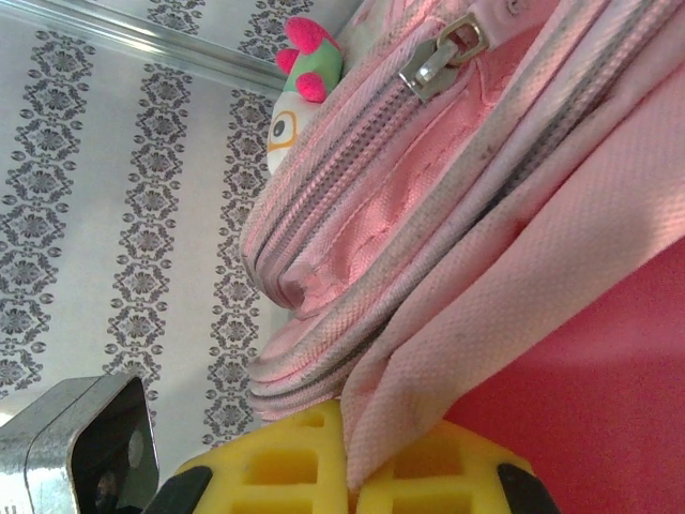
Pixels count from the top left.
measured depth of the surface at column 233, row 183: 66.6 cm
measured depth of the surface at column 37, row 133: 54.8 cm
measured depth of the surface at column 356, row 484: 6.2 cm
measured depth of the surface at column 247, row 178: 68.0 cm
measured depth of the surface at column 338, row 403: 8.4 cm
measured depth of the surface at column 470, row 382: 6.5 cm
